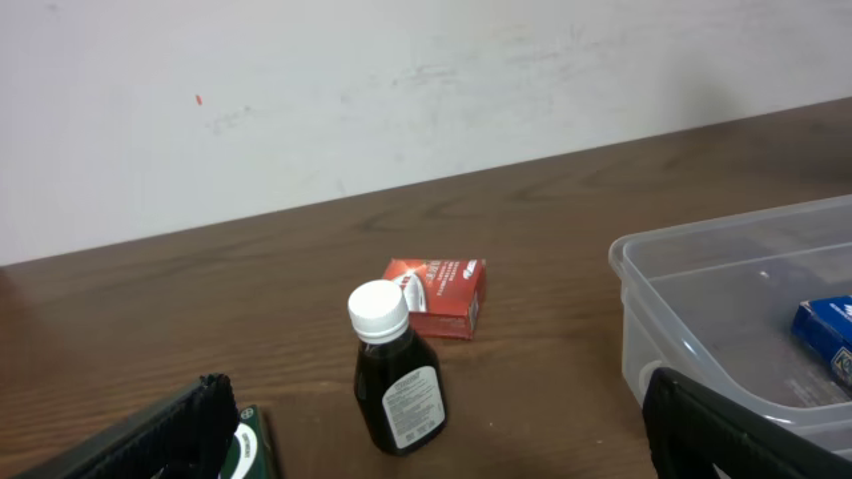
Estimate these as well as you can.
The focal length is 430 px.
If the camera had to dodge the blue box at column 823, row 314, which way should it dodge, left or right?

left

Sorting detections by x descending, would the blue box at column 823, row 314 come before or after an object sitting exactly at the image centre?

before

